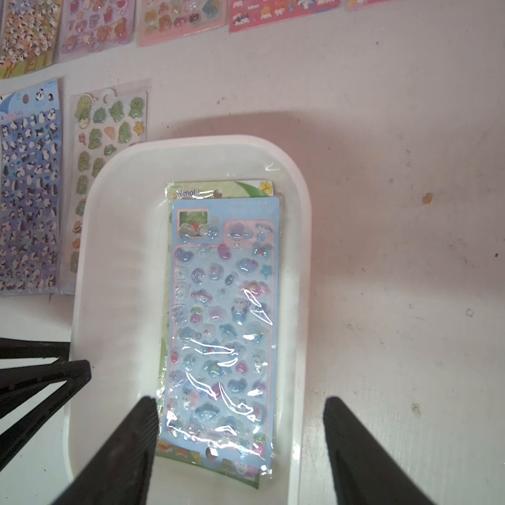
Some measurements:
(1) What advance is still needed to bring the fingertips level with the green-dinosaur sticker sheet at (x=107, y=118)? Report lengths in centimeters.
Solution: The fingertips would draw level with the green-dinosaur sticker sheet at (x=107, y=118) after a forward move of 26.1 centimeters.
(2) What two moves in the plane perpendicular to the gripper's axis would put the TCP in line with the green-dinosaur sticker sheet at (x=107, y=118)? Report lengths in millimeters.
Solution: In the gripper's frame, pointing the fingers straight at the green-dinosaur sticker sheet at (x=107, y=118) calls for a shift of 141 millimeters to the left and 72 millimeters up.
